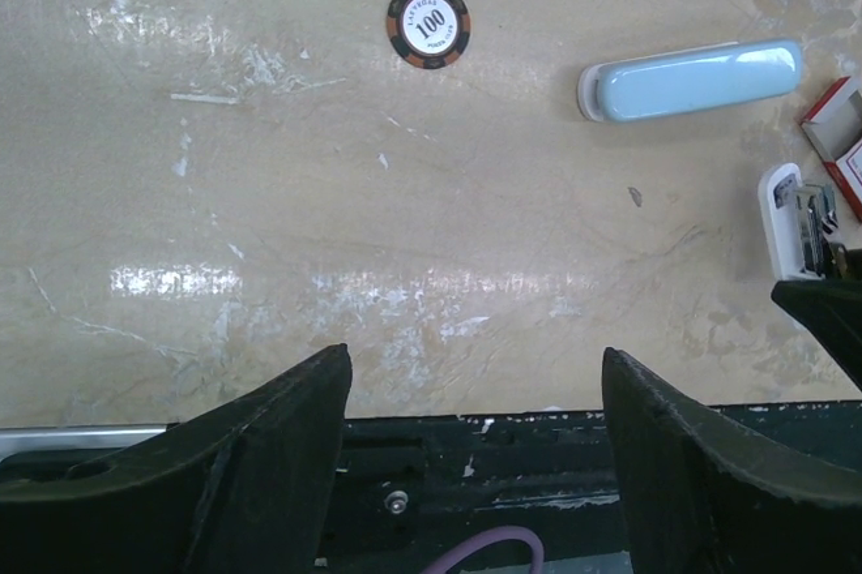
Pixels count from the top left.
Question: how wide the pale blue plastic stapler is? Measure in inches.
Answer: 1.1 in

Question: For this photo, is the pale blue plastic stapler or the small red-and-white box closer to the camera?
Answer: the pale blue plastic stapler

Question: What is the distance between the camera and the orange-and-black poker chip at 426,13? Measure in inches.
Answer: 10.3 in

